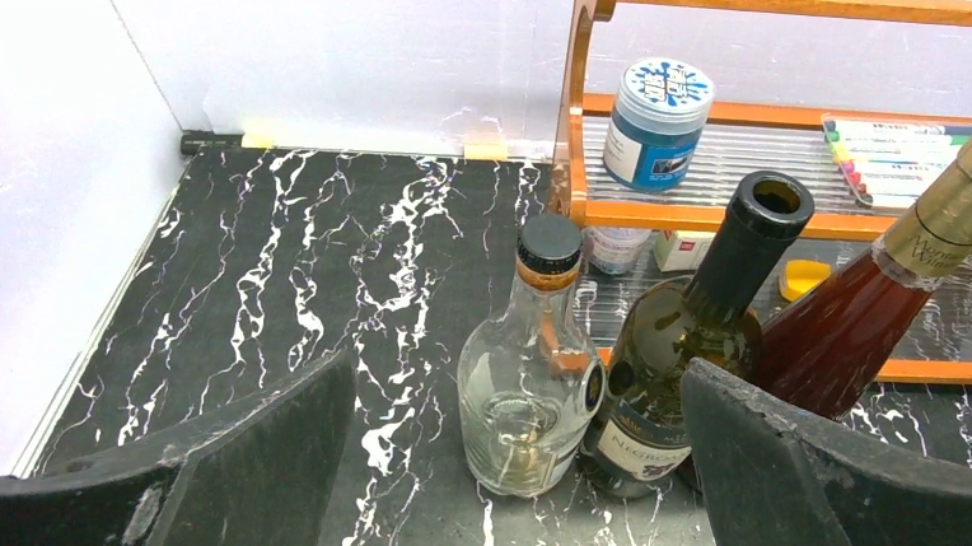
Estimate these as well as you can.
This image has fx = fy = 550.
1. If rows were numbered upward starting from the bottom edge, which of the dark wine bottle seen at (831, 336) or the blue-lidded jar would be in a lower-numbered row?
The dark wine bottle.
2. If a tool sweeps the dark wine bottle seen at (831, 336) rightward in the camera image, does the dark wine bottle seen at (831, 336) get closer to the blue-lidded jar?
No.
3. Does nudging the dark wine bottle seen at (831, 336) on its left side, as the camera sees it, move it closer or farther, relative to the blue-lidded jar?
Farther.
